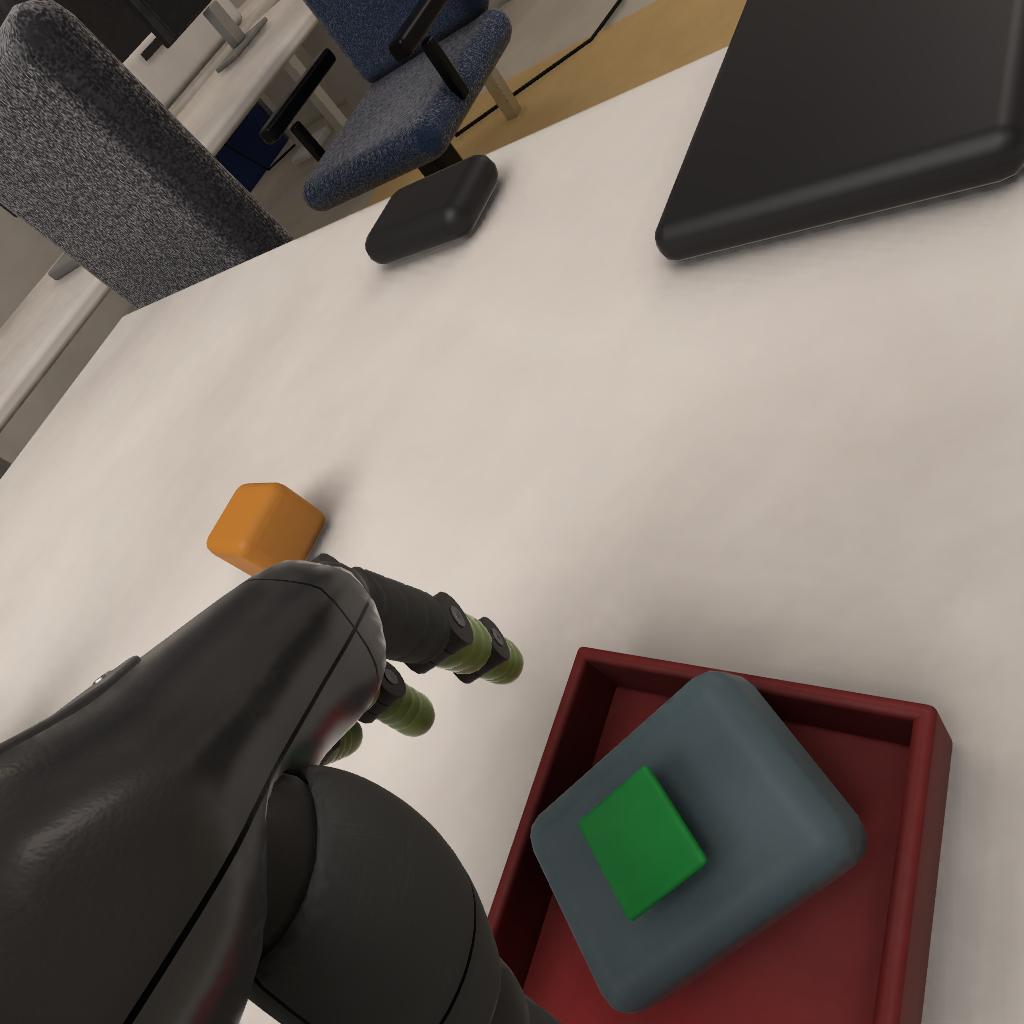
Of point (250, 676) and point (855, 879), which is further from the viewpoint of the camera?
point (855, 879)

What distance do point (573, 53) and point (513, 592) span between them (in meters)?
2.999

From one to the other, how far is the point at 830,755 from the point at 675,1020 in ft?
0.276

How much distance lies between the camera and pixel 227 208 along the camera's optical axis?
1.007 metres

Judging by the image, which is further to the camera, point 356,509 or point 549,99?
point 549,99

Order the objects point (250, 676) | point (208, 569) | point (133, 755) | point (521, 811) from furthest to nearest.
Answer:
point (208, 569)
point (521, 811)
point (250, 676)
point (133, 755)

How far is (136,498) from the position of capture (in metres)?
0.668

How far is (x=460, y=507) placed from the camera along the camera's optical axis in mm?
374

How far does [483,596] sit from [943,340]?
212 millimetres

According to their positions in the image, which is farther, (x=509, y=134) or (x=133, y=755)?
(x=509, y=134)

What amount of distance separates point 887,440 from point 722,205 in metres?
0.154

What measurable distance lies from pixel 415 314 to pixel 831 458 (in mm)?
355

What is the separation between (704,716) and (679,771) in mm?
16

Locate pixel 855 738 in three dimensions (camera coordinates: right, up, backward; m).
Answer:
(0.099, -0.065, -0.203)

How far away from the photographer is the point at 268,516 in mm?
409

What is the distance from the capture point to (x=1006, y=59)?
0.929 feet

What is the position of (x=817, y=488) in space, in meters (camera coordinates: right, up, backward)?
(0.112, 0.009, -0.258)

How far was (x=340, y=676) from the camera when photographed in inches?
4.50

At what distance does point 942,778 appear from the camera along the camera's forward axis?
0.181 m

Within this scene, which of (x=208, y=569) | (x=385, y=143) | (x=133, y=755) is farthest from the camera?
(x=385, y=143)

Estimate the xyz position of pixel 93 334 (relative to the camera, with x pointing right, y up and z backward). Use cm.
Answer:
(-287.2, 121.8, -483.0)

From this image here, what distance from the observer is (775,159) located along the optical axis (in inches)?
13.18

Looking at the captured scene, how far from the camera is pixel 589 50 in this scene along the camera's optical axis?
8.651ft
